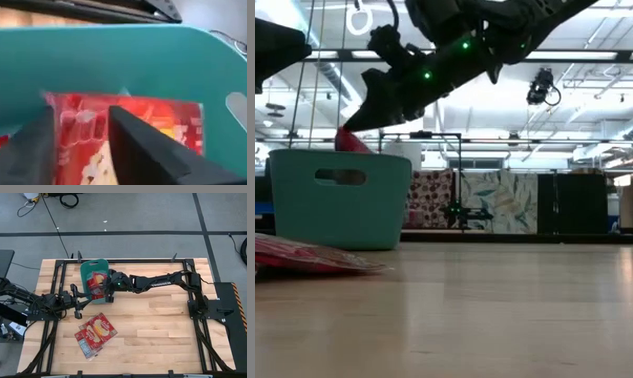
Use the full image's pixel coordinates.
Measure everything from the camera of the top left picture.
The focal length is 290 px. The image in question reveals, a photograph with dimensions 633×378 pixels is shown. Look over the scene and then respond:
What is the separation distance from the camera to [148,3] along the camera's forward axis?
484 mm

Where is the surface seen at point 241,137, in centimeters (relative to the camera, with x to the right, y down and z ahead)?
(10.1, 3.9, 29.3)

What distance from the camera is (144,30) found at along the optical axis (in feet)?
0.85

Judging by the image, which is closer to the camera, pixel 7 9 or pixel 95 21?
pixel 7 9

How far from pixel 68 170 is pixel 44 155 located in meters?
0.05

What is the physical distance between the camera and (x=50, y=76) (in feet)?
0.78

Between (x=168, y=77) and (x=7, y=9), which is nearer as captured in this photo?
(x=168, y=77)

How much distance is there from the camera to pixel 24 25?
363 mm

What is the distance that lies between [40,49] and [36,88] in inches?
1.74

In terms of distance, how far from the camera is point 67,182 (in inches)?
4.66

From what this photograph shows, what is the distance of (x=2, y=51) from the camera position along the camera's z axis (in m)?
0.19

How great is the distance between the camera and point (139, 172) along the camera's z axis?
80mm

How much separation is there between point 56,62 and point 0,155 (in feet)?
0.57

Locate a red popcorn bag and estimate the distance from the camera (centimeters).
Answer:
(93, 174), 12.6 centimeters

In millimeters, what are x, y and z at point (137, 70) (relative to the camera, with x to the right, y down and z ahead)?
(13, -22, 298)

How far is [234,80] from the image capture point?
0.29m

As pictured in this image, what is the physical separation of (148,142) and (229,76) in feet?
0.78

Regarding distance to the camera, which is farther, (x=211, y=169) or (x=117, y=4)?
(x=117, y=4)
